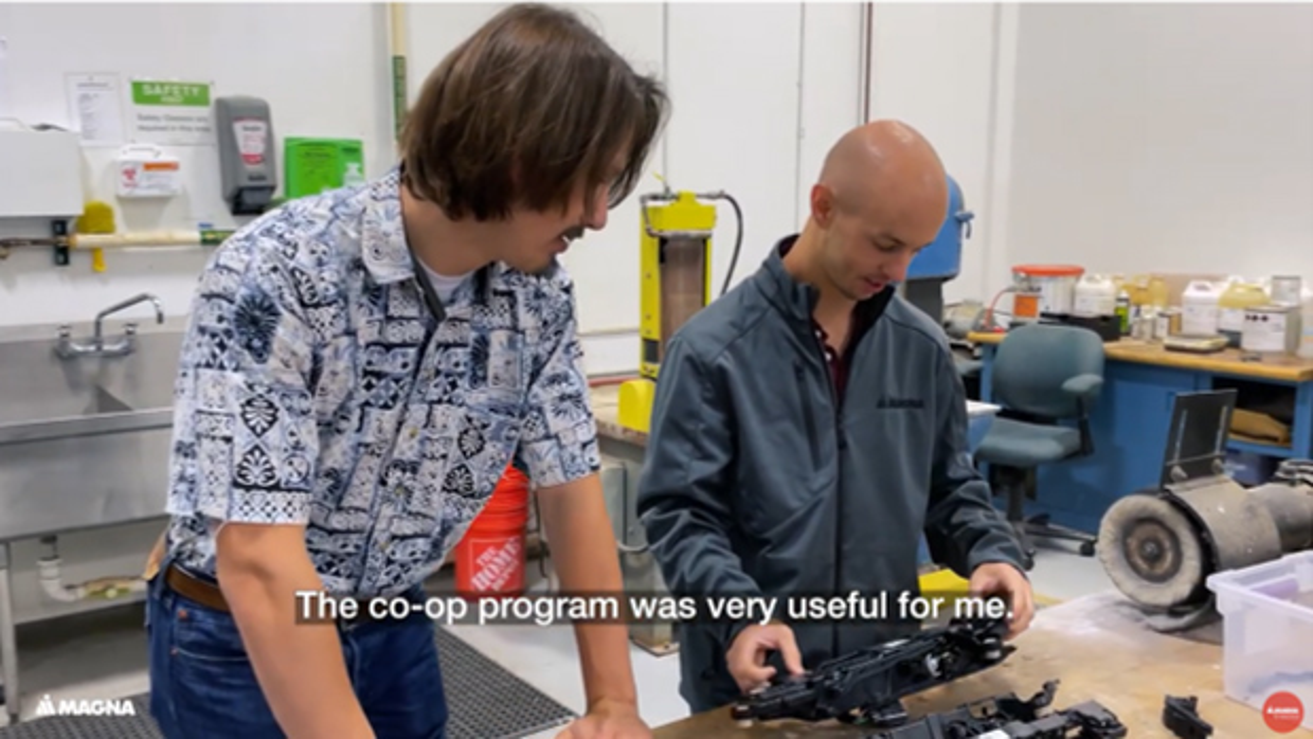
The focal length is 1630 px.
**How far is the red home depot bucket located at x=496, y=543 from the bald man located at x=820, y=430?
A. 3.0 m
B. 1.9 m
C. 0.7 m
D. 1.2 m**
B

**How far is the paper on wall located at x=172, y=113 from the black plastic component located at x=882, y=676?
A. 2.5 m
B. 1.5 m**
A

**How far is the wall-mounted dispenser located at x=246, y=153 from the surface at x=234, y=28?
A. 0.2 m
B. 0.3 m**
B

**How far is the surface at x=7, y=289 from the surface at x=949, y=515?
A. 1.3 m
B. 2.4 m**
B

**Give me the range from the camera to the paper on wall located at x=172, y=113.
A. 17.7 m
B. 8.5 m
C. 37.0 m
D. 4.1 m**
D

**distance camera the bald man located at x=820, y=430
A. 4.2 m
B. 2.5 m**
B

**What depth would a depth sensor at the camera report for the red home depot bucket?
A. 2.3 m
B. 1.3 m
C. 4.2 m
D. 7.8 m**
C

